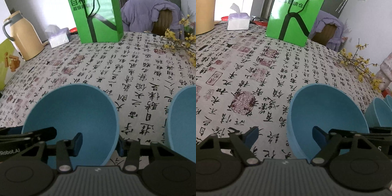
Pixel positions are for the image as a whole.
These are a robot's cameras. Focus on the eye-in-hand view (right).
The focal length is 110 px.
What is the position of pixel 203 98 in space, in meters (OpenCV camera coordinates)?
(-0.179, -0.001, 0.172)

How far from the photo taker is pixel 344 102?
205 millimetres

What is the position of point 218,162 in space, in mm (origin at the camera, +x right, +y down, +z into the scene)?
(-42, 37, 46)

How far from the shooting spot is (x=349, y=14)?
1689 millimetres

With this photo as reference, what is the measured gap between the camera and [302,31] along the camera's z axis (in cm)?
40.4

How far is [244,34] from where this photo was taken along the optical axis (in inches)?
15.17

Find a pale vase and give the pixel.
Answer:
(391, 69)

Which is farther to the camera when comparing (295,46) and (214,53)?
(295,46)

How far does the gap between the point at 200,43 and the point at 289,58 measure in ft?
1.129

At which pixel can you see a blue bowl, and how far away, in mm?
(326,111), 215 mm

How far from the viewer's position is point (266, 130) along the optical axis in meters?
0.186

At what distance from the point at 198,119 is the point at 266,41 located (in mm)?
356

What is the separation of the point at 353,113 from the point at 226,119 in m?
0.234

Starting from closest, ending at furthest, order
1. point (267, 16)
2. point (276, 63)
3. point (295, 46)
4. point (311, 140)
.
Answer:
point (311, 140) < point (276, 63) < point (295, 46) < point (267, 16)

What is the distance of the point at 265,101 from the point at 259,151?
0.099 meters

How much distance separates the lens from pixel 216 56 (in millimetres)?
254

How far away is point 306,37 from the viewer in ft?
1.384

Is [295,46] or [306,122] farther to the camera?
[295,46]

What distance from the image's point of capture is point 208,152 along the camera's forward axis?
5.2cm
